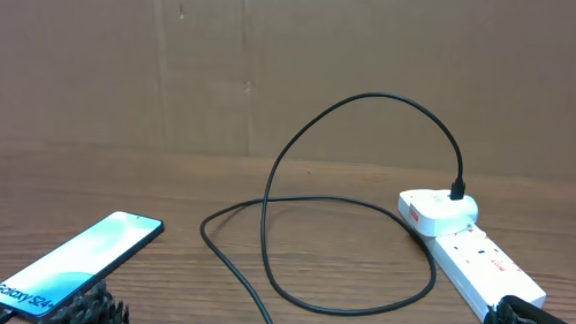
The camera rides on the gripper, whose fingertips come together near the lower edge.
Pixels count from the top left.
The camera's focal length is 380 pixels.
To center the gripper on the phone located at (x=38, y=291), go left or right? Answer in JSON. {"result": "left"}
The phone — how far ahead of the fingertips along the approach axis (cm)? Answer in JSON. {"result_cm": 18.9}
